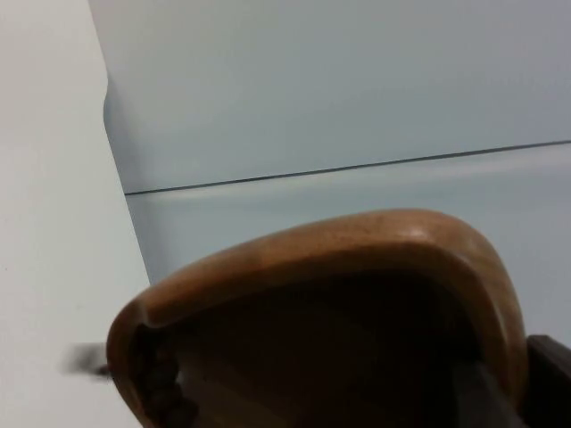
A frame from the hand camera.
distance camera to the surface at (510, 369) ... 10.1 cm
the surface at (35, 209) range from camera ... 47.7 cm
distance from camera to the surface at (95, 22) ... 58.1 cm
